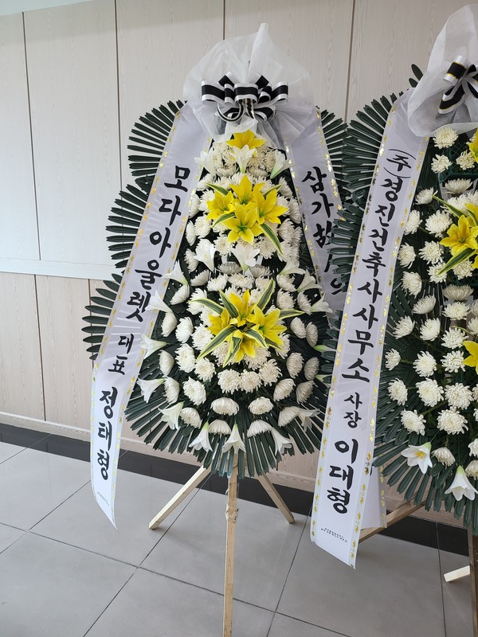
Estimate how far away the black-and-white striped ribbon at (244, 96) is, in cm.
150.0
